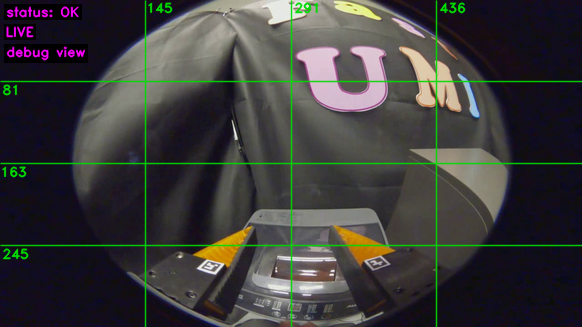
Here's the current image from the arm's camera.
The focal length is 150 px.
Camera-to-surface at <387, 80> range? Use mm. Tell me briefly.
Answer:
It's roughly 263 millimeters from the lens.
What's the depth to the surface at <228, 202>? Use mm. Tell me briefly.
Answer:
Roughly 388 millimeters from the viewpoint.
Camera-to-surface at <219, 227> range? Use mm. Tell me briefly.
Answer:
Maybe 365 millimeters.
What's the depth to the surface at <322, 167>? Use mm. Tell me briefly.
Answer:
The camera is 387 millimeters from the surface at <322, 167>.
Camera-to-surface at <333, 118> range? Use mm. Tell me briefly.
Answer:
337 millimeters.
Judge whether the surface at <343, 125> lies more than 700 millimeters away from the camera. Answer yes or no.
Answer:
No.
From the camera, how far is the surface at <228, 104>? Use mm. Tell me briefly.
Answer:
The depth is 350 millimeters.
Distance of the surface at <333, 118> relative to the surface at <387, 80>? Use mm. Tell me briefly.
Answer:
Roughly 204 millimeters in a straight line.
